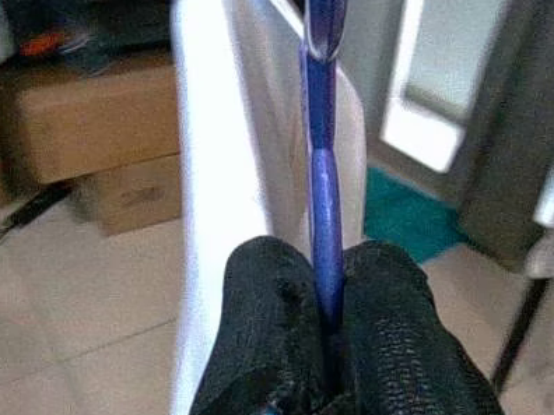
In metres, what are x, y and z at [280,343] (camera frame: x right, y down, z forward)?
(0.000, 0.016, 0.066)

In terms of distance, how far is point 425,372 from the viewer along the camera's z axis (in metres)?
0.060

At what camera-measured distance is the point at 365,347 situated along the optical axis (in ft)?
0.216

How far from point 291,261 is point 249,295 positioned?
0.038 ft

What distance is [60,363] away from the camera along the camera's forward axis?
107.6cm

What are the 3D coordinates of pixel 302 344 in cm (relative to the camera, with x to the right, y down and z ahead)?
(0.3, 1.6, 6.7)

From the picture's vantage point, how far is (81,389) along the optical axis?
3.369ft

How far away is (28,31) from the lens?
0.220m

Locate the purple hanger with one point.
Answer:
[325, 109]

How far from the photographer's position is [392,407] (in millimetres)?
58

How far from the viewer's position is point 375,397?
0.059 m

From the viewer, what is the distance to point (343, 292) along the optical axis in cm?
8.2
